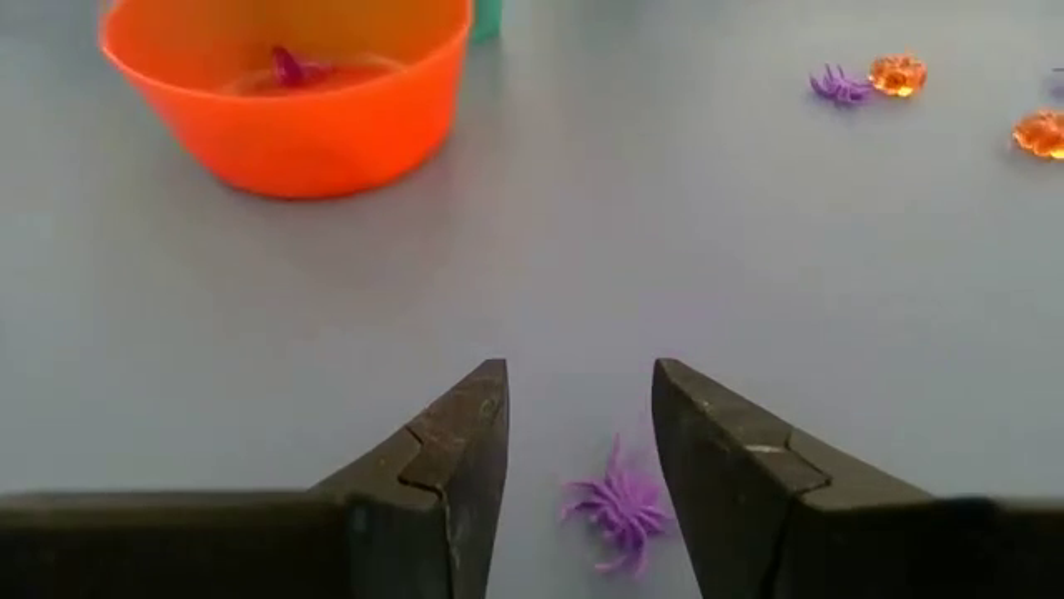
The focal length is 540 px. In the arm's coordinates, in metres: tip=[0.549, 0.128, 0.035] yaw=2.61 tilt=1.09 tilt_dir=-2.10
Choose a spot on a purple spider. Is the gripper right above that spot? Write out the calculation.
Purple spider: at (619, 498)
Spot straight below the gripper: (567, 459)
Gap right in the picture ~ 0.011 m
Gap up in the picture ~ -0.010 m
Picture right, in the arm's axes = (cos(yaw), sin(yaw)) = (cos(2.61), sin(2.61)) = (-0.862, 0.507)
Picture up, in the arm's axes = (-sin(yaw), cos(yaw)) = (-0.507, -0.862)
Move = gap right * picture right + gap up * picture up = 0.011 * (-0.862, 0.507) + (-0.010) * (-0.507, -0.862) = (-0.004, 0.014) m
Goal = tip + move = (0.549, 0.128) + (-0.004, 0.014) = (0.545, 0.142) m
Distance to move = sqrt((-0.004)**2 + 0.014**2) = 0.015 m
Lined up (within 0.02 m)? 0.015 < 0.02, so yes
